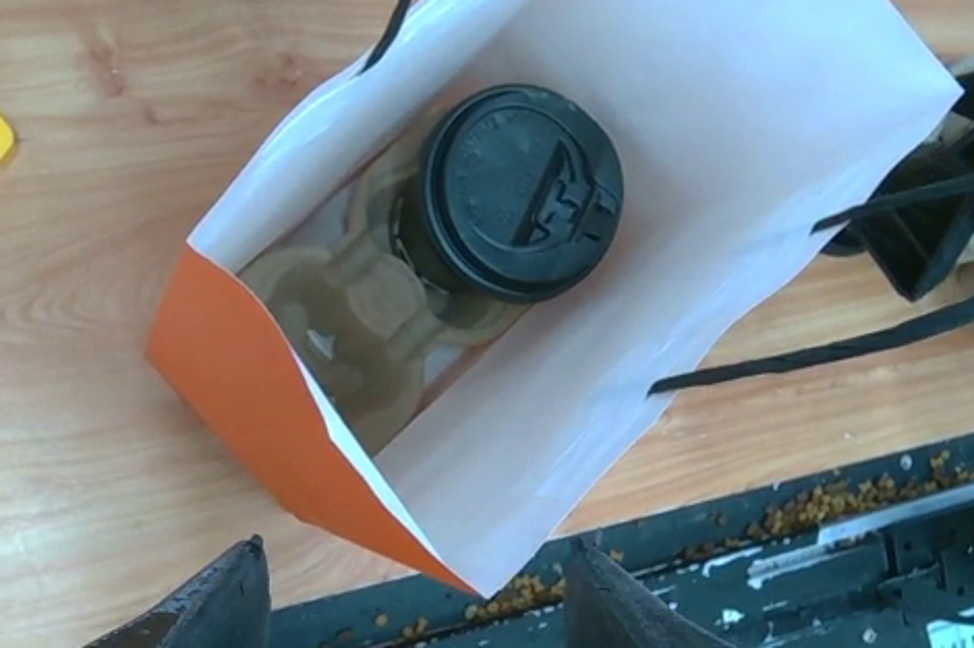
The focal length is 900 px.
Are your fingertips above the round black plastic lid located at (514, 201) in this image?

No.

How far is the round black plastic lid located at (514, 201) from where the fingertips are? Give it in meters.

The distance from the fingertips to the round black plastic lid located at (514, 201) is 0.250 m.

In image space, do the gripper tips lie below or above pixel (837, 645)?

The gripper tips appear above pixel (837, 645) in the picture.

